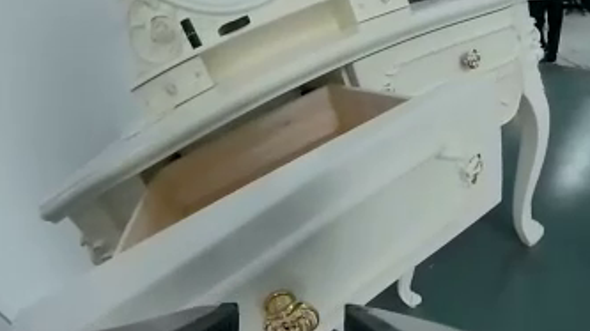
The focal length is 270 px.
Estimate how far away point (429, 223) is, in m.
0.175
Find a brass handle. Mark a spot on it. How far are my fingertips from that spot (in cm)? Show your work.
Where the fingertips would meet: at (277, 298), depth ≈ 10.7 cm
Brass handle: at (291, 321), depth ≈ 14.0 cm
Forward = object depth - fingertip depth = 14.0 - 10.7 = 3.3 cm
Right of the fingertips ≈ 0.5 cm
Down from the fingertips ≈ 3.1 cm
Straight-line distance = √(forward² + right² + down²) = √(3.3² + 0.5² + 3.1²) = 4.6 cm
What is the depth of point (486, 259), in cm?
72.6
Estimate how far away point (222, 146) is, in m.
0.393
